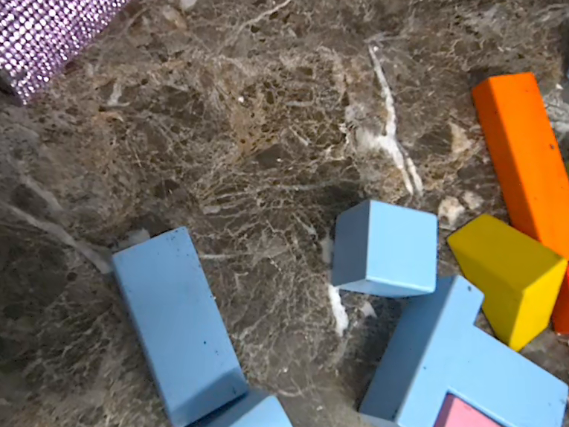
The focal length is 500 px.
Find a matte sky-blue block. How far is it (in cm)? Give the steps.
Position in the image: (197, 372)
Endpoints: (146, 241), (212, 411)
Span in the image = sqrt((212 - 146)^2 + (411 - 241)^2) = 182 px
Real span: about 6.0 cm
Distance from the camera = focal length * real span / span in the image = 500 * 6.0 / 182 = 16.5 cm
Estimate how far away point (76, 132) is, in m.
0.193
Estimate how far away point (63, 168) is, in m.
0.188
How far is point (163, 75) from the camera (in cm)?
20.8
